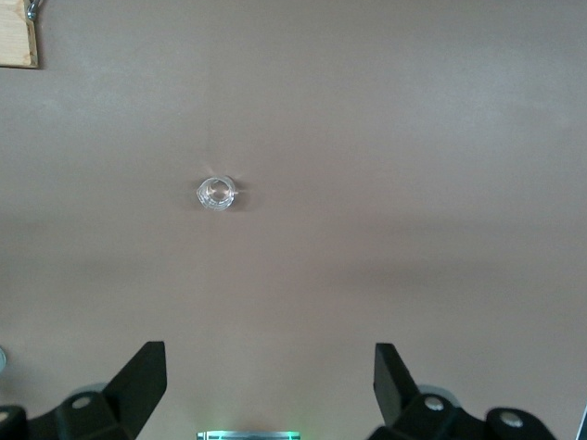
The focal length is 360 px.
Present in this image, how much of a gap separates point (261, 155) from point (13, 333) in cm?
52.2

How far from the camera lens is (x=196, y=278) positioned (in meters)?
0.603

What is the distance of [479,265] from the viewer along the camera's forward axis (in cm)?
62.4

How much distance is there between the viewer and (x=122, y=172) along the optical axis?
21.87 inches

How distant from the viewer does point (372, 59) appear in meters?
0.534

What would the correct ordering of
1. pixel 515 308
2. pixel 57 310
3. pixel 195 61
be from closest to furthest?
pixel 195 61 → pixel 57 310 → pixel 515 308

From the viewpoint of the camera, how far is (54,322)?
0.610m

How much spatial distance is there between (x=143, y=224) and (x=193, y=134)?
16.6cm

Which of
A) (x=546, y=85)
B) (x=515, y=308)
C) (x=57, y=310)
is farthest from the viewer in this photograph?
(x=515, y=308)

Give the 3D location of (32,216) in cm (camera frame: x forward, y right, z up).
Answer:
(56.5, -41.1, 0.6)

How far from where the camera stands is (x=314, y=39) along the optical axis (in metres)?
0.523

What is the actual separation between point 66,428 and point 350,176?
0.518 meters

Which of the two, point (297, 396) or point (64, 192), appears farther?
point (297, 396)

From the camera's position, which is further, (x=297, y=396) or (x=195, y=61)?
(x=297, y=396)

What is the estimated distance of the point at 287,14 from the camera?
513 millimetres

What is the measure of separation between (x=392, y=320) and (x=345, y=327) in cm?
8.6

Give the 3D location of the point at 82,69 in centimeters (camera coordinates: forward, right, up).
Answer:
(51.8, -30.4, 21.9)

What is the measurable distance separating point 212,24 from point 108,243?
373mm

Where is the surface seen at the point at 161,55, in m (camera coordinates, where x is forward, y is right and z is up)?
(0.518, -0.190, 0.239)

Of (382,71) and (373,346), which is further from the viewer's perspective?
(373,346)

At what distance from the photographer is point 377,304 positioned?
632mm

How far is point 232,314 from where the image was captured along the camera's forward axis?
2.040 ft

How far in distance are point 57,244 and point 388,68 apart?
59.0 centimetres
